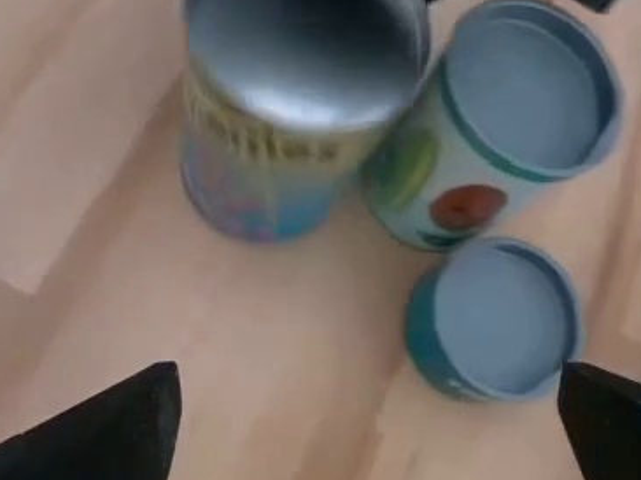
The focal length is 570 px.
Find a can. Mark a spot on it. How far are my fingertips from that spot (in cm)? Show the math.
Where the fingertips would meet: pixel (379, 382), depth ≈ 10.9 cm
Can: pixel (510, 127), depth ≈ 18.2 cm
Ahead = object depth - fingertip depth = 18.2 - 10.9 = 7.3 cm
Right of the fingertips ≈ 4.9 cm
Down from the fingertips ≈ -6.9 cm
Distance = √(ahead² + right² + down²) = √(7.3² + 4.9² + (-6.9)²) = 11.2 cm
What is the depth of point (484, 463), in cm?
23.8
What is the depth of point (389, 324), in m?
0.24
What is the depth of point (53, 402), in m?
0.20
